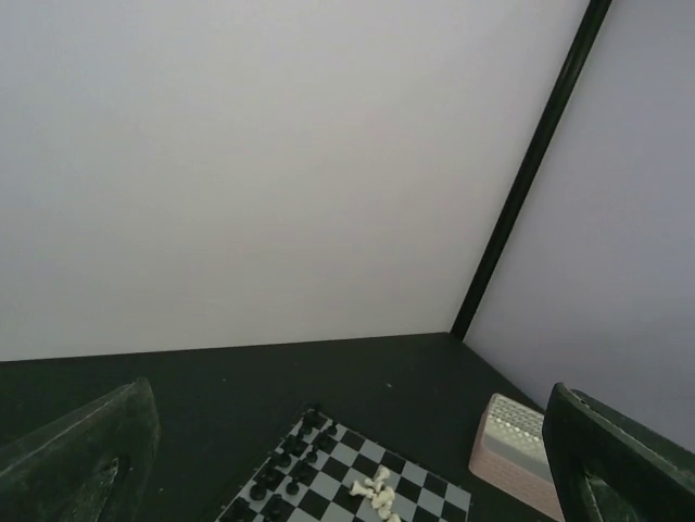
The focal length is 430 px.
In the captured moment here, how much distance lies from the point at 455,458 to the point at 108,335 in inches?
23.02

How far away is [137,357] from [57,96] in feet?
1.28

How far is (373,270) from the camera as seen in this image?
889 mm

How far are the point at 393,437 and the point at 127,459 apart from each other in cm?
63.8

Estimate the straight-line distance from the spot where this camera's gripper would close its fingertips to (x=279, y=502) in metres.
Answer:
0.47

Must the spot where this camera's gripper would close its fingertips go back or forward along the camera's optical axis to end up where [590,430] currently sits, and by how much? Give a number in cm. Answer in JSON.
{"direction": "back", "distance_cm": 1.9}

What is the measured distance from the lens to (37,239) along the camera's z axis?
56.6 cm

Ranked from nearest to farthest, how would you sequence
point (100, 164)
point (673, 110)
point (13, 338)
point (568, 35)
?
1. point (100, 164)
2. point (13, 338)
3. point (673, 110)
4. point (568, 35)

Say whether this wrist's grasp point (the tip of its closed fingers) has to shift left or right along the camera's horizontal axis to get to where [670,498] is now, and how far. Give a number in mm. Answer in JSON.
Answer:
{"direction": "right", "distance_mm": 44}

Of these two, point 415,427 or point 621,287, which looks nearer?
point 415,427

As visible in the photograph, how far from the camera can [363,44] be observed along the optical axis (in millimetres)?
659

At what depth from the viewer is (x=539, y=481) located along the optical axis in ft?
1.97

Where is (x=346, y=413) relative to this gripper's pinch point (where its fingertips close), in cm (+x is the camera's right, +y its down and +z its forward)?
(-0.5, 20.9, 59.2)

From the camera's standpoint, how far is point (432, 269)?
98.3cm

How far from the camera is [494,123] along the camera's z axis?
868 mm

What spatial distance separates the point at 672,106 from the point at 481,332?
1.988ft

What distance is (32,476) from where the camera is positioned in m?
0.06

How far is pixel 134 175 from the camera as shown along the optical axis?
0.59m

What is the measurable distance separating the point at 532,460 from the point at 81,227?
794 mm

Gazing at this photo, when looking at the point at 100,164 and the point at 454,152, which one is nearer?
the point at 100,164

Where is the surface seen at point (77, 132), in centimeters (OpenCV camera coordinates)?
(-34.4, -16.7, 53.3)

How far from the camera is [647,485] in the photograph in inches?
2.47

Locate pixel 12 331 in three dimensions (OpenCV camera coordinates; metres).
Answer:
(-0.484, 0.096, 0.604)

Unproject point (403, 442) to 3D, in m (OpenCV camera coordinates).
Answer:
(0.084, 0.278, 0.663)

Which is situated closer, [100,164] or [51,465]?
[51,465]

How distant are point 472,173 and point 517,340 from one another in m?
0.40

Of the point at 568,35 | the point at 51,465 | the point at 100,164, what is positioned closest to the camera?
the point at 51,465
